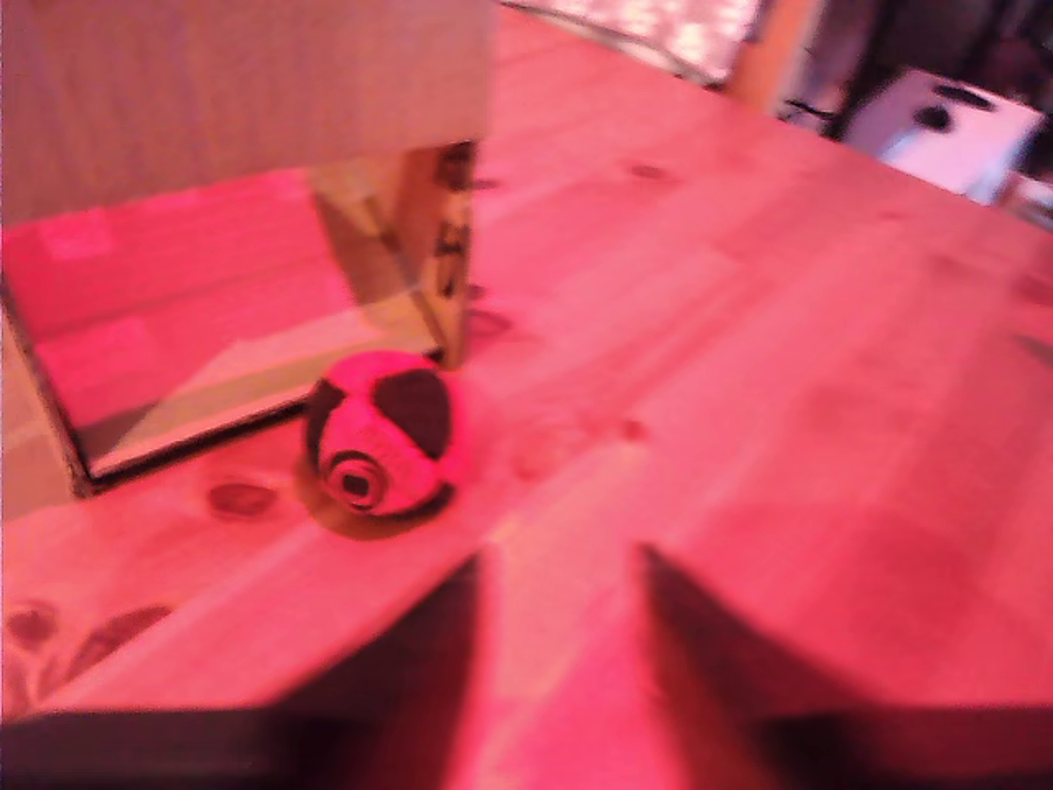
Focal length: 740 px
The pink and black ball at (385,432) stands 4 centimeters high.
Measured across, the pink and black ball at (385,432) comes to 5 centimeters.
